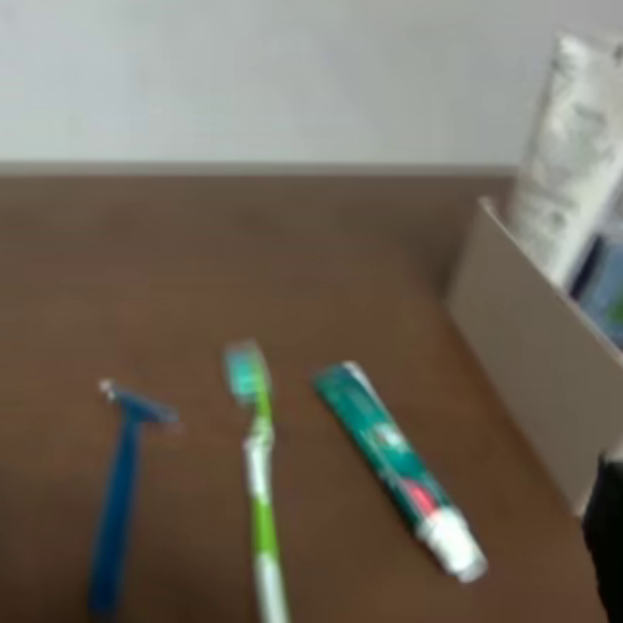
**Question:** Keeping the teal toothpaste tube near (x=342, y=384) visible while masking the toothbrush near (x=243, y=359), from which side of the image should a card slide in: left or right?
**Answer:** Left

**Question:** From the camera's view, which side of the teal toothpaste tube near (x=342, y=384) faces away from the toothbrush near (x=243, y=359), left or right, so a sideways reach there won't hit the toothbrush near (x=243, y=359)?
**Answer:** Right

